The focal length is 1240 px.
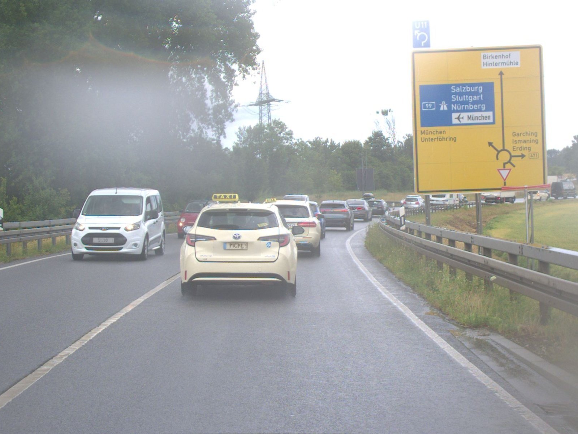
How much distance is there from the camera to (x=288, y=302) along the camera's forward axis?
1807 cm

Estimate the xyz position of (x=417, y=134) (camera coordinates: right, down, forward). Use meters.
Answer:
(3.99, -2.55, 38.58)

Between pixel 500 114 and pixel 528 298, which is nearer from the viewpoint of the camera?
pixel 528 298

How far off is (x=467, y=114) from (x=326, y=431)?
31187 millimetres

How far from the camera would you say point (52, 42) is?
6847cm

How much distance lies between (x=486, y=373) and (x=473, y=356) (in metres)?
1.04

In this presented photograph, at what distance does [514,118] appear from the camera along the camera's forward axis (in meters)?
38.4

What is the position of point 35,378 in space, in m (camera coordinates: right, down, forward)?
(-2.12, 1.34, 10.33)

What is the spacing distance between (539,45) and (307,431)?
104ft

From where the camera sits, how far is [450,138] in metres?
38.5

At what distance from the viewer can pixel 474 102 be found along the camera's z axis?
38.5 metres

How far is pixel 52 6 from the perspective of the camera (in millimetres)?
69394

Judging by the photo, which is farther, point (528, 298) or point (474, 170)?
point (474, 170)

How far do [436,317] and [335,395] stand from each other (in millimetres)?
6492

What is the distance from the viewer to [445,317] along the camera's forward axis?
1590 centimetres

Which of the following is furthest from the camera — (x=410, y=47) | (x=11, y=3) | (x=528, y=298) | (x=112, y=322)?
(x=11, y=3)

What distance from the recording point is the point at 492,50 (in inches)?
1510

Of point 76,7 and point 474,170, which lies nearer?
point 474,170

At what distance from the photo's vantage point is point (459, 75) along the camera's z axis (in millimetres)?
38430

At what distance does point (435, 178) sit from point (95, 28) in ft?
106

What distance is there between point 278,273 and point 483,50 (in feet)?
73.3

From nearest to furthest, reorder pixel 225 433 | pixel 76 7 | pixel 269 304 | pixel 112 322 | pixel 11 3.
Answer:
pixel 225 433 → pixel 112 322 → pixel 269 304 → pixel 76 7 → pixel 11 3

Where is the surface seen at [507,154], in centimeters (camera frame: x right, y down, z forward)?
(675, -192, 3845)
